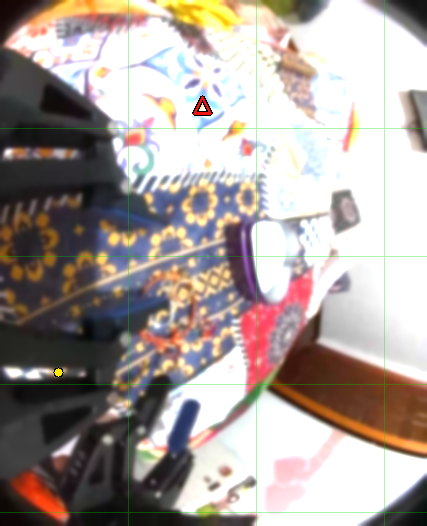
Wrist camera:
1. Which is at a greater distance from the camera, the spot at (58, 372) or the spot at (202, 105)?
the spot at (202, 105)
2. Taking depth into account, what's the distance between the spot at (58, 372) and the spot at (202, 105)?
~243 millimetres
